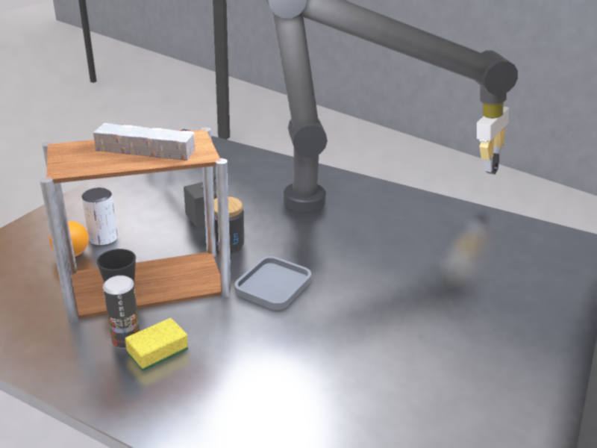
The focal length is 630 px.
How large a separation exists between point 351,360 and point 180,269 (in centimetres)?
44.4

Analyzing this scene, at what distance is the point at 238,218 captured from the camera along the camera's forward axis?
1416 mm

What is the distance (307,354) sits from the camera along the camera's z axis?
3.845 ft

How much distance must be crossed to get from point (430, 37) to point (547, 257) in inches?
22.91

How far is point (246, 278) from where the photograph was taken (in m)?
1.356

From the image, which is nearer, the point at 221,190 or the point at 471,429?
the point at 471,429

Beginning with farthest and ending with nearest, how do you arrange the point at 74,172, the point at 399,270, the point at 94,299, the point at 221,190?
the point at 399,270, the point at 94,299, the point at 221,190, the point at 74,172

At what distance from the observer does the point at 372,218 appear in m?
1.607

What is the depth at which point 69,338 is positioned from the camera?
118.8cm

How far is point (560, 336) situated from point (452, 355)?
0.772 feet

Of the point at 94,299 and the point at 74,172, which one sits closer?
the point at 74,172

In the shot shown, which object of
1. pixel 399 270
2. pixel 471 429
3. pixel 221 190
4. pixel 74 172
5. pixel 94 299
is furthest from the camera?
pixel 399 270

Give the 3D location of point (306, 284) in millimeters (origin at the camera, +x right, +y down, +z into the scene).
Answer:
(17, 128, 1346)

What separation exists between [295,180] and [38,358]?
749mm

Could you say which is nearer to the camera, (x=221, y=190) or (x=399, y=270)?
(x=221, y=190)

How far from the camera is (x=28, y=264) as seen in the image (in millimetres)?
1388

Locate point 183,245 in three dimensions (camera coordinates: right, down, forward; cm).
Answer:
(-27.0, 5.0, 147.3)

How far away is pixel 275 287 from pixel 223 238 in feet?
0.587

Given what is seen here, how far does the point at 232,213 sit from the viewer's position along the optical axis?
140.3 cm

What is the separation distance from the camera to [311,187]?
161.3 cm

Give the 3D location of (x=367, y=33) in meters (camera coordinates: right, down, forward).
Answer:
(0.157, -0.432, 1.430)

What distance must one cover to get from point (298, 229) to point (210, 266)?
0.265m

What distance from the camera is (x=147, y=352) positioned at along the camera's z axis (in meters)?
1.110
